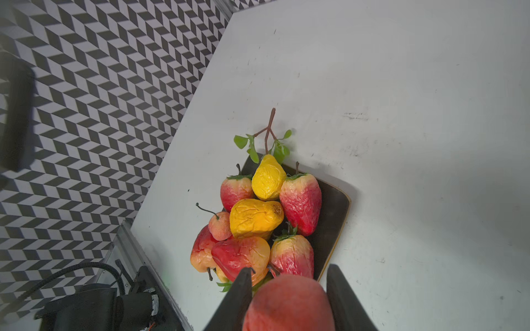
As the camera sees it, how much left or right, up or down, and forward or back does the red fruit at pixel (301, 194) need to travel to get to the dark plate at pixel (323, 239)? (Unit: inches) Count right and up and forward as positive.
[1.2, -2.3, 0.3]
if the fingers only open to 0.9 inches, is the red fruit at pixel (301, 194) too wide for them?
Yes
